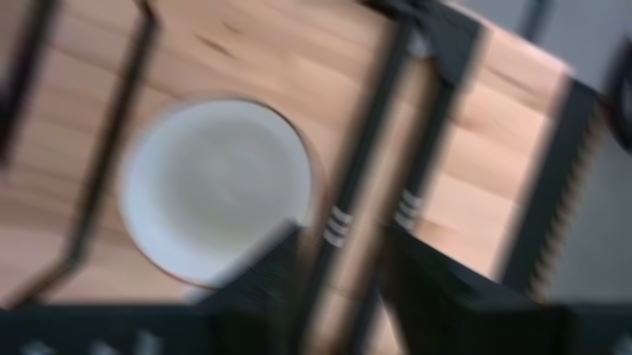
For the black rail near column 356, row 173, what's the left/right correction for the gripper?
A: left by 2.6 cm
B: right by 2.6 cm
B

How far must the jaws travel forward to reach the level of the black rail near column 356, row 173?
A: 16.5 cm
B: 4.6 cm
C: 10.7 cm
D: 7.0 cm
A

